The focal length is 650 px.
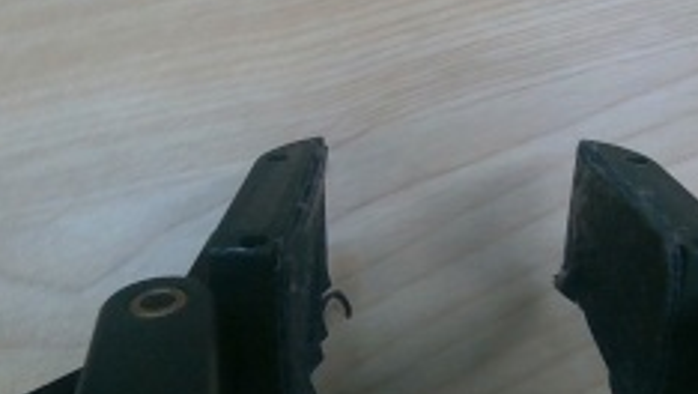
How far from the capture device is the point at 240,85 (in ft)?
0.44

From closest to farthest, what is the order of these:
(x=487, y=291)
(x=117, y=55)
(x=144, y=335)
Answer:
1. (x=144, y=335)
2. (x=487, y=291)
3. (x=117, y=55)

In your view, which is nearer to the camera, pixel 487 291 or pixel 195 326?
pixel 195 326

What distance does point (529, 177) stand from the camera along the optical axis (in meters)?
0.12

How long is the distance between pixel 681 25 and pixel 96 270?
127 mm

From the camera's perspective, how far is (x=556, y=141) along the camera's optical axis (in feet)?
0.41

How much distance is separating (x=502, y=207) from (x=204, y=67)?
0.07 metres

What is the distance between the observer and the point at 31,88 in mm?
135

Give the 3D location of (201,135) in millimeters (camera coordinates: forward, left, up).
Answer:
(129, 29, 12)

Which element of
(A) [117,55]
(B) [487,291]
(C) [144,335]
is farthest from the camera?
(A) [117,55]

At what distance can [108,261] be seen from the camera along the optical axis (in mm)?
121

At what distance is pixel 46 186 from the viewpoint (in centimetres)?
12.7

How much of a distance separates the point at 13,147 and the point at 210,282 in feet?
0.26

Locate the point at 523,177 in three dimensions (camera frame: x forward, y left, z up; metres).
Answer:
(0.122, -0.034, 0.004)

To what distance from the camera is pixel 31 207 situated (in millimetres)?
125

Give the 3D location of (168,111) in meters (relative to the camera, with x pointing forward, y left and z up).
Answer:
(0.131, 0.036, 0.017)

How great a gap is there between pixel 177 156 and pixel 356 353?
0.168 ft

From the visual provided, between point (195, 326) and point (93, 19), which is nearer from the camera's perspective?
point (195, 326)

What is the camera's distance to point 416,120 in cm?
12.8

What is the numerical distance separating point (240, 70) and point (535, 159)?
6.2cm

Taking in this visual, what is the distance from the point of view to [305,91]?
132 millimetres

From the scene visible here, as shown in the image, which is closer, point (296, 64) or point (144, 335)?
point (144, 335)

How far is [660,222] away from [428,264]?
5.1 centimetres
